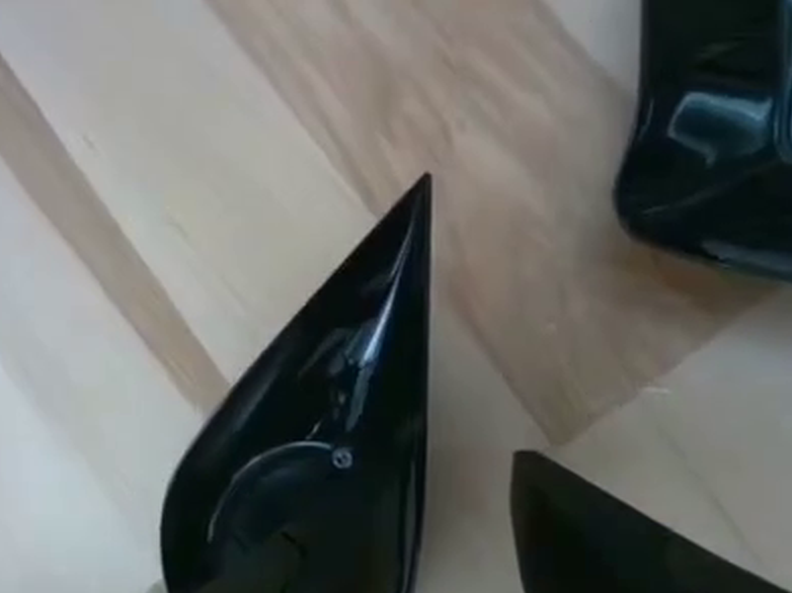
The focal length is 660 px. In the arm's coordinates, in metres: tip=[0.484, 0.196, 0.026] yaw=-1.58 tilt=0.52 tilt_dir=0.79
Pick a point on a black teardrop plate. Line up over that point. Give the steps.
Black teardrop plate: at (317, 428)
Where the gripper would land: (474, 465)
Error right in the image ≈ -0.019 m
Error up in the image ≈ 0.008 m
Image right, in the arm's axes = (cos(yaw), sin(yaw)) = (cos(-1.58), sin(-1.58)) = (-0.009, -1.000)
Image up, in the arm's axes = (-sin(yaw), cos(yaw)) = (1.000, -0.009)
Move = error right × image right + error up × image up = -0.019 × (-0.009, -1.000) + 0.008 × (1.000, -0.009) = (0.008, 0.019) m
Target = tip + move = (0.484, 0.196) + (0.008, 0.019) = (0.492, 0.215) m
Distance to move = √(0.008² + 0.019²) = 0.021 m
Lined up before the move (within 0.02 m)? 0.021 ≥ 0.02, so no
